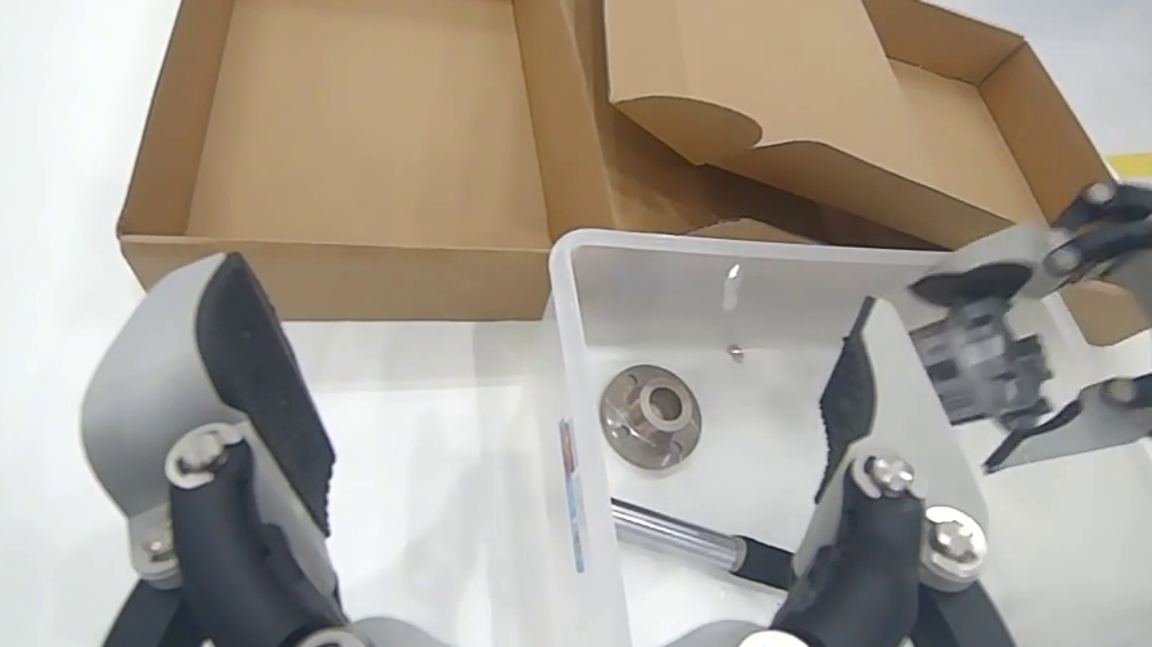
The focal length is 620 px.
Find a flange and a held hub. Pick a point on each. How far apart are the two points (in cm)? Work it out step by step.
Flange: at (650, 415), depth ≈ 32.2 cm
Held hub: at (980, 358), depth ≈ 23.2 cm
Gap across the image ≈ 11.8 cm
Depth gap = 32.2 - 23.2 = 9.0 cm
Straight-line distance = √(gap across the image² + depth gap²) = √(11.8² + 9.0²) = 14.8 cm
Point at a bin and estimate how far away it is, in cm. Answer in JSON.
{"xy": [588, 259], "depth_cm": 27.6}
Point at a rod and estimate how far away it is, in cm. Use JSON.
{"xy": [691, 543], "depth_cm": 29.7}
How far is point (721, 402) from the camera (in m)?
0.356
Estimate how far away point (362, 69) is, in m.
0.420
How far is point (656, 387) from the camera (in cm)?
33.1
